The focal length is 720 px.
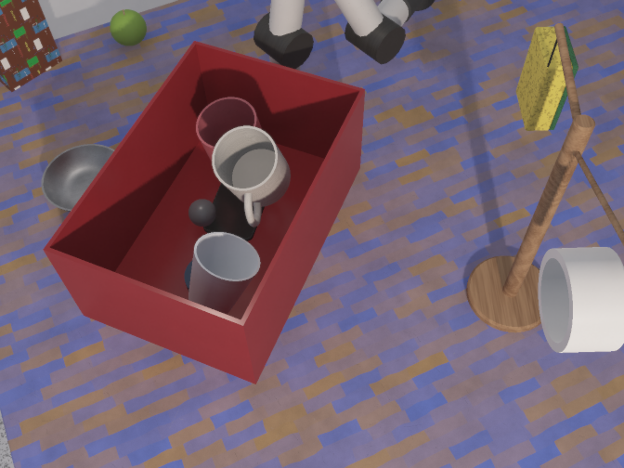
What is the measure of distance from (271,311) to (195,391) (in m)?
0.151

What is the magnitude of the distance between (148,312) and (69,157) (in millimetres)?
365

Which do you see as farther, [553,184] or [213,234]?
[213,234]

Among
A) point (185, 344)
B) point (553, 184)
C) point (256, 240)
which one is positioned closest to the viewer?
point (553, 184)

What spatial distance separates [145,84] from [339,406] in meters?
0.646

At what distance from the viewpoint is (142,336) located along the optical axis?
0.957 metres

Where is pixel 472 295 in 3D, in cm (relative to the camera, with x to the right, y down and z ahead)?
(21.6, 8.3, 97.8)

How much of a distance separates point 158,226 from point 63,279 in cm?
19.6

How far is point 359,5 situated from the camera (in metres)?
1.008

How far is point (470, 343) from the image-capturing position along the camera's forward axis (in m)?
0.955

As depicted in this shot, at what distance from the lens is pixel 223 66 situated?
1.046 m

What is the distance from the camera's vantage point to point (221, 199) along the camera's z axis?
107.6cm

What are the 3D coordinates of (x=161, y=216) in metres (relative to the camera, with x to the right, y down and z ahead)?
(-0.223, -0.025, 1.071)

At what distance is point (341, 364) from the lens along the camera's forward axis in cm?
94.2

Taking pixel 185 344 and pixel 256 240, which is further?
pixel 256 240

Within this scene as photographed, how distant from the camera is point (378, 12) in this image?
103.4 cm

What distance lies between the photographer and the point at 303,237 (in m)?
0.914

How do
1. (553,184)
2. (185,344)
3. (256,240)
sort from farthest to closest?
1. (256,240)
2. (185,344)
3. (553,184)

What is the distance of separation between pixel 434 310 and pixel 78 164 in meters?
0.583

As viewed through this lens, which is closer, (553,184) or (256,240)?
(553,184)

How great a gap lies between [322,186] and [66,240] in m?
0.322

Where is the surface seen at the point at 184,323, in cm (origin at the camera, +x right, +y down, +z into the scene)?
(-15.1, 10.6, 85.4)

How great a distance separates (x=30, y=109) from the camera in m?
1.198
